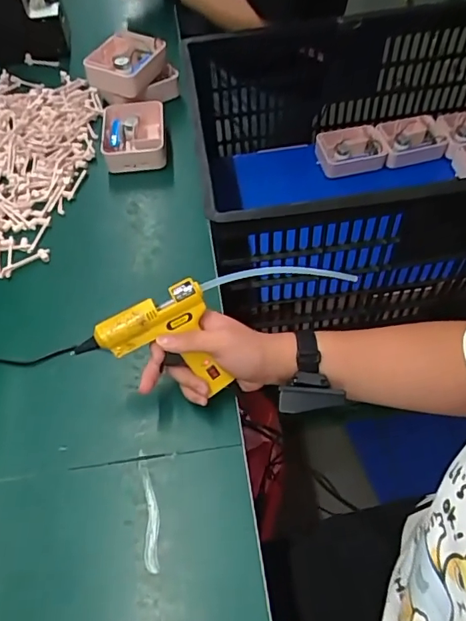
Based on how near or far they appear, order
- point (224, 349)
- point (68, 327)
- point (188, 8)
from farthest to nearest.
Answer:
point (188, 8)
point (68, 327)
point (224, 349)

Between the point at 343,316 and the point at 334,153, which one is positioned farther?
the point at 334,153

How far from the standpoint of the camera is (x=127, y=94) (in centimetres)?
84.4

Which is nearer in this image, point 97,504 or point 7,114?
point 97,504

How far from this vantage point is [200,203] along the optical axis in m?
0.70

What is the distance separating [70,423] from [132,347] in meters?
0.13

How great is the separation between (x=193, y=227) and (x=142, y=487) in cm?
36.4

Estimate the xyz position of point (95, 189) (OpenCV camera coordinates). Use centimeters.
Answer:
(-22.1, -19.4, 79.1)

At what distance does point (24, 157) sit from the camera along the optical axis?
810 mm

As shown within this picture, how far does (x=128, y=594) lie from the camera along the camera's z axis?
518mm

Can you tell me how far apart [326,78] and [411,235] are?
56.3cm

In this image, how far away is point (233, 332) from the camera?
20.49 inches

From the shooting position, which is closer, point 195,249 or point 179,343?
point 179,343

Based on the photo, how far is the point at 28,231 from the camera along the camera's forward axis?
72.9 cm

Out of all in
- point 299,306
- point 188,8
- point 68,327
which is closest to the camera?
point 68,327

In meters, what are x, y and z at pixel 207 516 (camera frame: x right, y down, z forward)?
(-0.026, 0.210, 0.501)

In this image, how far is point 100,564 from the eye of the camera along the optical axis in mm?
524

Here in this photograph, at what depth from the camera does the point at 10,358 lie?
0.61 m

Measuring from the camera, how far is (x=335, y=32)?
0.96m

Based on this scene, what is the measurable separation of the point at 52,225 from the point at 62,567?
0.46 metres

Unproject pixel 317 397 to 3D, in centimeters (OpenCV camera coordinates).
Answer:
(8.9, 9.1, 51.5)

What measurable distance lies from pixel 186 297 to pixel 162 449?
171 mm

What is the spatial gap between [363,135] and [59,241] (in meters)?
0.66
